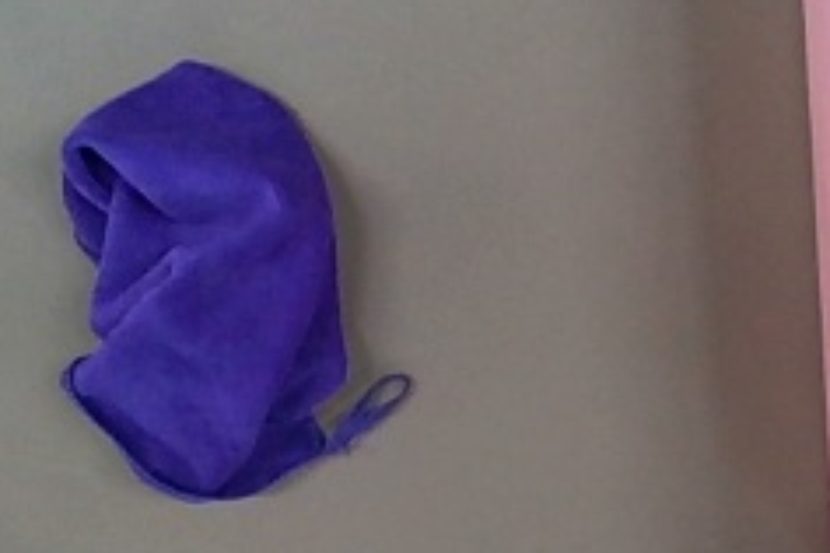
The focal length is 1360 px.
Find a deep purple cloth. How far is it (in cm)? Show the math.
Position in the image: (197, 201)
Endpoints: (119, 97), (277, 482)
Span in pixels = √((277 − 119)² + (482 − 97)²) = 416 px
Physical span ≈ 17.1 cm
Distance from the camera = focal length × physical span ÷ span in pixels = 1360 × 17.1 ÷ 416 = 55.9 cm
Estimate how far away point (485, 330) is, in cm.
58.8
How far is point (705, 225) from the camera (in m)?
0.577
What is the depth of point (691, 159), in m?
0.569
